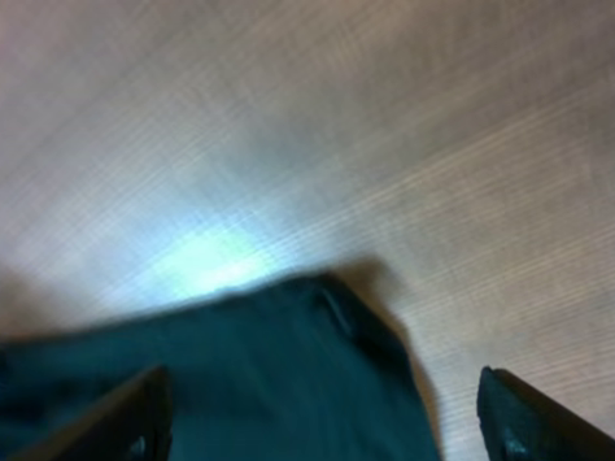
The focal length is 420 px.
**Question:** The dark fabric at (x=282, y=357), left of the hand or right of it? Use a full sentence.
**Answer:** With the gripper as reference, the dark fabric at (x=282, y=357) sits to the left.

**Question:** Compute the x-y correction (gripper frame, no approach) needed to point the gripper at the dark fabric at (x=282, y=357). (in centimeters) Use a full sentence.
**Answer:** To line the gripper up with the dark fabric at (x=282, y=357) in its own frame, it should move 3.2 centimetres left and 10.2 centimetres down.

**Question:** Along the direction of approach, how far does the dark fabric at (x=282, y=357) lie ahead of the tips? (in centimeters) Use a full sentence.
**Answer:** The fingertips would draw level with the dark fabric at (x=282, y=357) after a forward move of 12.7 centimetres.

